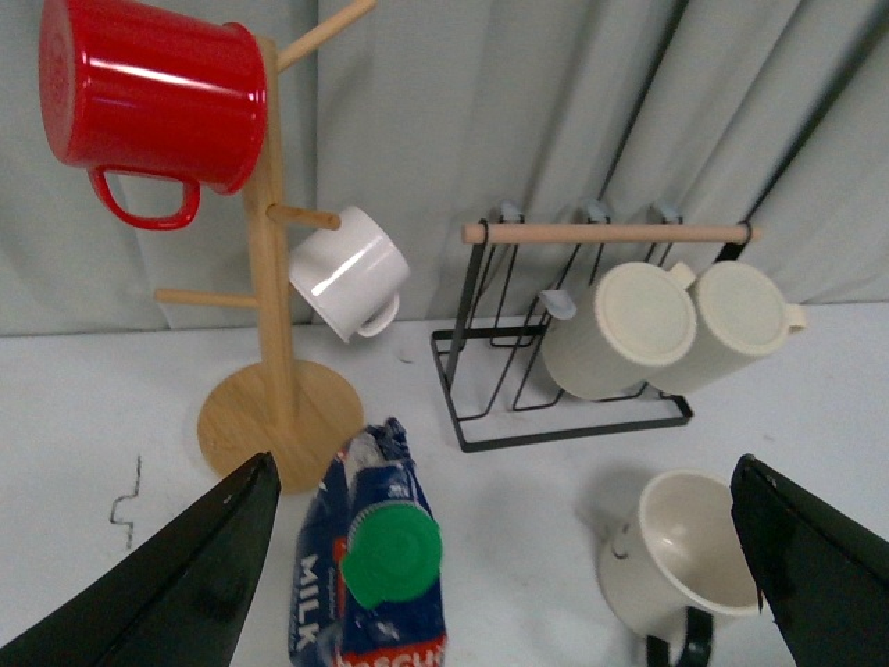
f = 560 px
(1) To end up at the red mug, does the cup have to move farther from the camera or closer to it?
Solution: Closer
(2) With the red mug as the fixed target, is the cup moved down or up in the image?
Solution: Up
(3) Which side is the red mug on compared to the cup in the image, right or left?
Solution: Left
